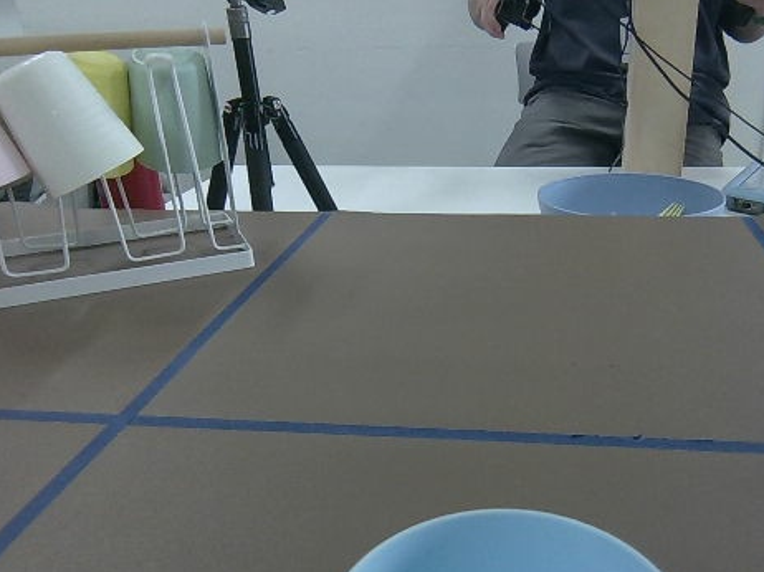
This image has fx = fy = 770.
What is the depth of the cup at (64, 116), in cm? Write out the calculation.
Actual size ≈ 6.3 cm
Endpoints: (19, 145), (99, 95)
Apparent size = sqrt((99 - 19)^2 + (145 - 95)^2) = 94 px
Depth = focal length * actual size / apparent size = 770 * 6.3 / 94 = 51.6 cm
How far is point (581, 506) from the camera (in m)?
0.332
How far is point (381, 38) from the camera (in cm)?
246.5
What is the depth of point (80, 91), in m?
0.526
